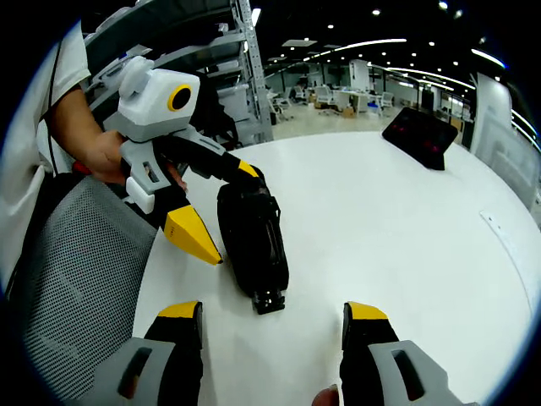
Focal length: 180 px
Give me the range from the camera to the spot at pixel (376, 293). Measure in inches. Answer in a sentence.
It's 5.3in away.
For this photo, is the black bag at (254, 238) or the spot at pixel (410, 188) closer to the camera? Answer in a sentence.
It's the black bag at (254, 238).
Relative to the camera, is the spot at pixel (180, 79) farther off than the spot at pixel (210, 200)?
no
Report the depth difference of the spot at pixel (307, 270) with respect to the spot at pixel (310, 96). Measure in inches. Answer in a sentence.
My estimate is -153.9in.
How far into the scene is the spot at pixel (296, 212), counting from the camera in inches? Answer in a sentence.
It's 9.4in away.
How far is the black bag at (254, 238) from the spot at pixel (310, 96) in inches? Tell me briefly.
roughly 205.9in
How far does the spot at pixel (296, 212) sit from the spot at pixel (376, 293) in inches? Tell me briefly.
About 5.7in, straight-line.
